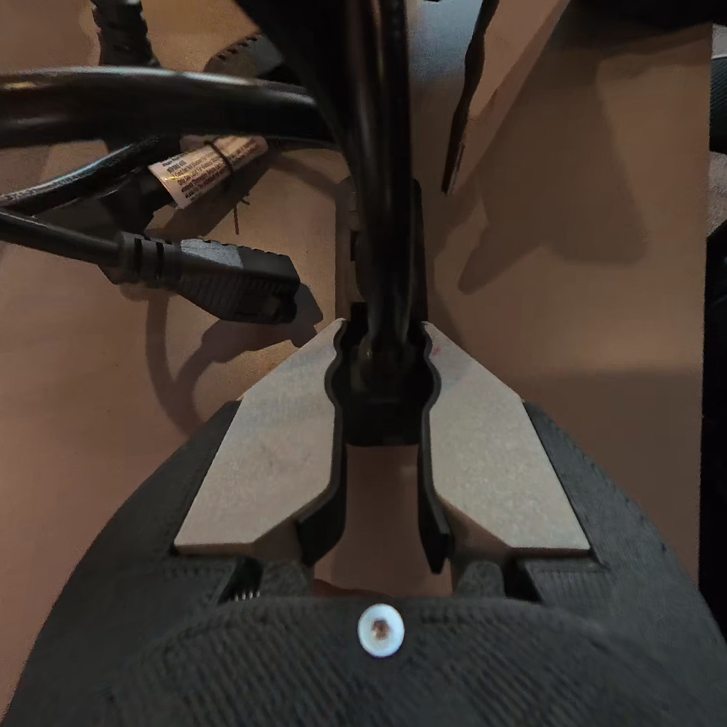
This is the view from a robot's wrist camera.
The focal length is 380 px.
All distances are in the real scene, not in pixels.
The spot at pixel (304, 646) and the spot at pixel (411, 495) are 4.8 inches apart.
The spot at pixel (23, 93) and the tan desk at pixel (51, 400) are 6.5 inches apart.
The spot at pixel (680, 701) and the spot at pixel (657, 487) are 5.8 inches apart.
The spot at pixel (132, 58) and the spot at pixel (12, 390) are 5.9 inches apart.
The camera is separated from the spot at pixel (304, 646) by 1.9 inches.
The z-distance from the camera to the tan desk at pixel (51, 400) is 7.0 inches.
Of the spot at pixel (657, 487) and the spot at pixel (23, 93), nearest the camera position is the spot at pixel (23, 93).
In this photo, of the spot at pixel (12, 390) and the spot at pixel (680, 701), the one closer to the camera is the spot at pixel (680, 701).
